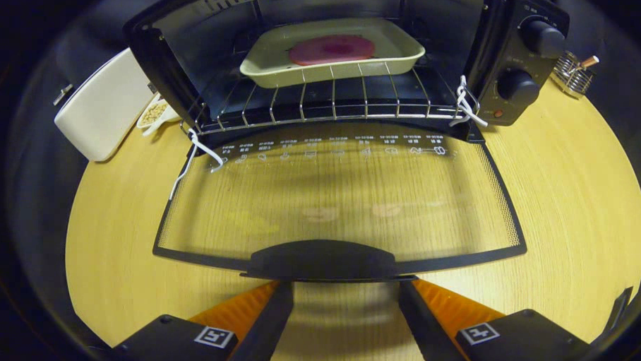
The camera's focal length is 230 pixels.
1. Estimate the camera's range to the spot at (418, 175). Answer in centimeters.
18 centimeters.
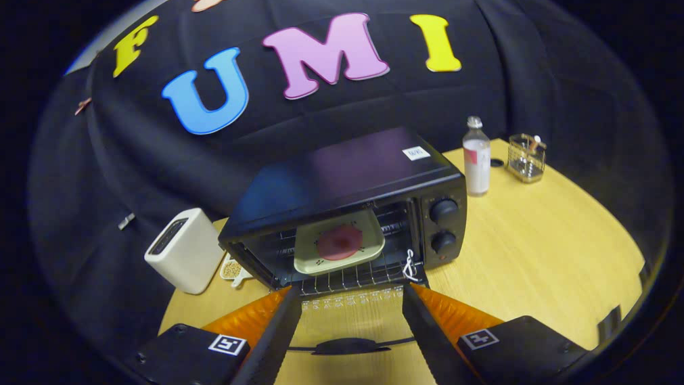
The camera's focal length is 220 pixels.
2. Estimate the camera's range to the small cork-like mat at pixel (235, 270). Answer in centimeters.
43 centimeters.
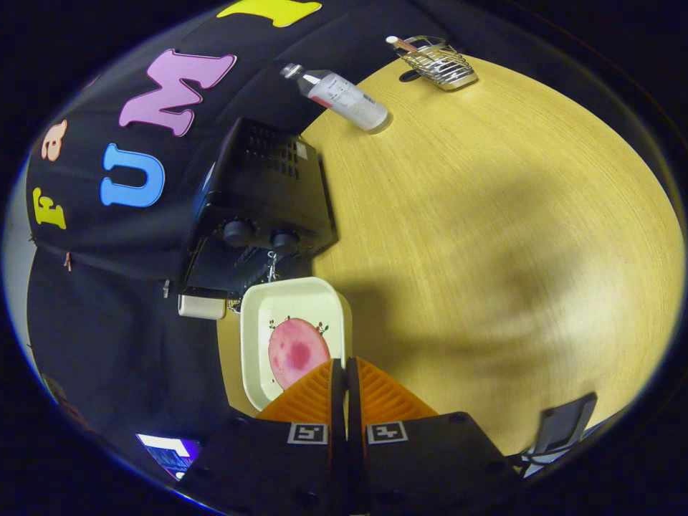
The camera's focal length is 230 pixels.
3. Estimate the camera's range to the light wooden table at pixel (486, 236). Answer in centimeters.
19 centimeters.
